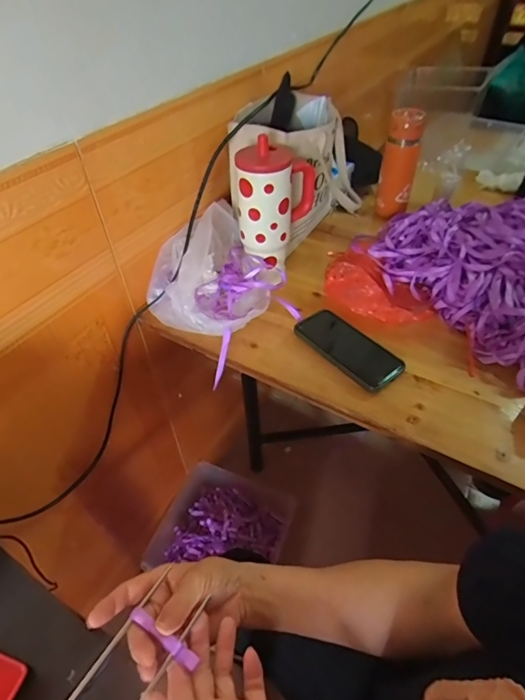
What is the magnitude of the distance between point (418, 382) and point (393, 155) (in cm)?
49.2

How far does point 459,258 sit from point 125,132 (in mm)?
525

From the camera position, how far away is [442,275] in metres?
0.656

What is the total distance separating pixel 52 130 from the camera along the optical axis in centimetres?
49.1

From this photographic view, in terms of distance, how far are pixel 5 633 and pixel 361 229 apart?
33.29 inches

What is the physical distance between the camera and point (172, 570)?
407mm

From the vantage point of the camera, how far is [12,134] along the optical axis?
0.461m

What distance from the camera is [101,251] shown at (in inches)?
23.65

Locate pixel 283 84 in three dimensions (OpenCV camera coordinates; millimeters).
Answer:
(41, -510, 784)

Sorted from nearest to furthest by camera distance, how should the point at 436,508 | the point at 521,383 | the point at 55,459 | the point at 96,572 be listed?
1. the point at 521,383
2. the point at 55,459
3. the point at 96,572
4. the point at 436,508

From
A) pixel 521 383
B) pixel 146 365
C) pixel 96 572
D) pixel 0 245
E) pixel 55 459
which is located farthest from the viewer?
pixel 96 572

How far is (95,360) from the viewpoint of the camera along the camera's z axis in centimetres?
66.3

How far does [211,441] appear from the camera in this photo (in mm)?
1246

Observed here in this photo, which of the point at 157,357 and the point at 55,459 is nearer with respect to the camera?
the point at 55,459

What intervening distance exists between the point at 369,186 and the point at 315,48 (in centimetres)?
31.3

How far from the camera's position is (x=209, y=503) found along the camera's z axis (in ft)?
3.746

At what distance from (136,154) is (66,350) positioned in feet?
1.007

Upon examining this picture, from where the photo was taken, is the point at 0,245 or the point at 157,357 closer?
the point at 0,245

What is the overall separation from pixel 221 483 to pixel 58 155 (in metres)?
0.924

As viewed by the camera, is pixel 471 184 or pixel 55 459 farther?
pixel 471 184

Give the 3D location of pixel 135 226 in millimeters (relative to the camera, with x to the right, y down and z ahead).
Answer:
(-198, -192, 632)

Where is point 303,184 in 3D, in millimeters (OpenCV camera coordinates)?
(69, -281, 691)

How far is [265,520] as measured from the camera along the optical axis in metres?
1.125
